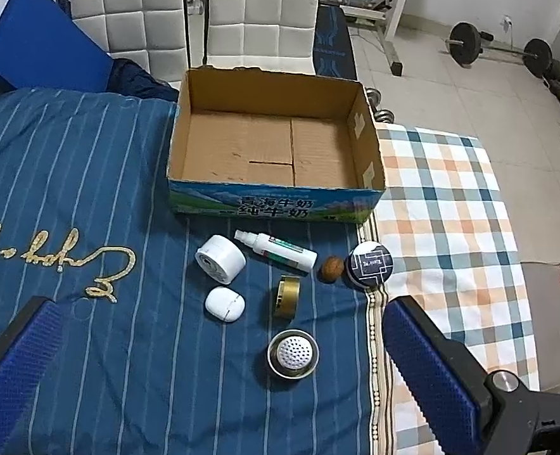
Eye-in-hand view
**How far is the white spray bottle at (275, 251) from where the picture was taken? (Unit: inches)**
22.7 inches.

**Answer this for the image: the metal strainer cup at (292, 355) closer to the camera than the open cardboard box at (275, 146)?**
Yes.

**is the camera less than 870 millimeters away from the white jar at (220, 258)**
Yes.

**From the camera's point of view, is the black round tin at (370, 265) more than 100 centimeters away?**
No.

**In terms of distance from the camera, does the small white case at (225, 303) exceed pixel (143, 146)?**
No.

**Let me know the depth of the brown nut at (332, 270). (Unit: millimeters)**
580 millimeters.

